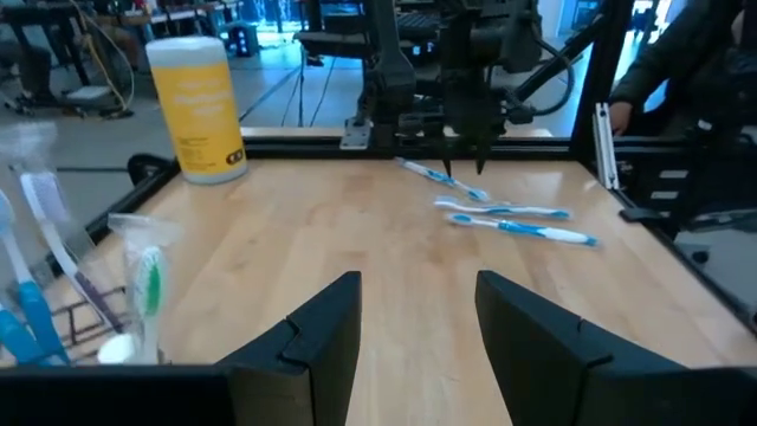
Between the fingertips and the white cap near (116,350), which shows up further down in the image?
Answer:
In the image, the white cap near (116,350) appears further down.
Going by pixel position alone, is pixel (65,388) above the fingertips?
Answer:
No.
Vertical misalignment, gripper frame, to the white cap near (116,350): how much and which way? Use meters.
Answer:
From the hand camera's perspective, the white cap near (116,350) is offset from the gripper centerline by 0.093 m down.
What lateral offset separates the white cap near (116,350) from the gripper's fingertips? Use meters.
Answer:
The left-right offset of the white cap near (116,350) with respect to the end effector is 0.165 m left.
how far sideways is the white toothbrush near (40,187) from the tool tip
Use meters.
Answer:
Centering the tool tip on the white toothbrush near (40,187) calls for a sideways translation of 0.206 m left.
